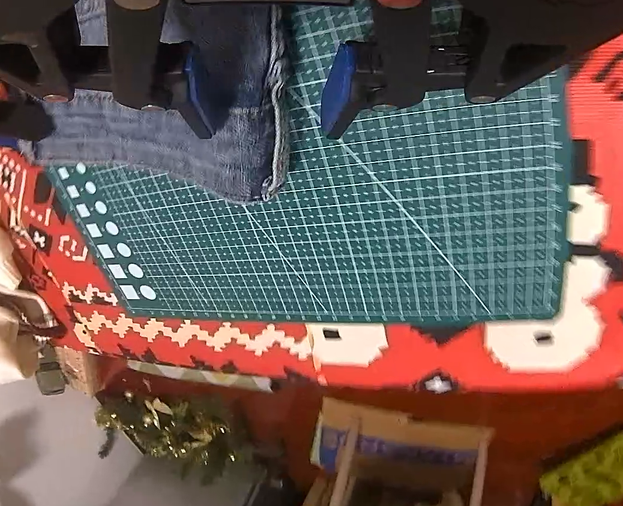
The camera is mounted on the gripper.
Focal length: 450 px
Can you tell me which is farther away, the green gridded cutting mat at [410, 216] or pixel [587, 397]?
pixel [587, 397]
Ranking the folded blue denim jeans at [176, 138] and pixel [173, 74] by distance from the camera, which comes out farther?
the folded blue denim jeans at [176, 138]
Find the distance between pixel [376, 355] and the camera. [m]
around 0.277 metres
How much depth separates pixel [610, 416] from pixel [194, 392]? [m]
around 0.418 metres
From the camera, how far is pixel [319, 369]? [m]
around 0.301 metres
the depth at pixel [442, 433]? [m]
around 1.093 metres
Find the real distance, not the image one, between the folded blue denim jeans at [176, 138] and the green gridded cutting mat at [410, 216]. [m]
around 0.112 metres
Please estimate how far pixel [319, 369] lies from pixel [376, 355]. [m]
around 0.045 metres
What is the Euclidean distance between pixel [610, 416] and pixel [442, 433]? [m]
around 0.468 metres
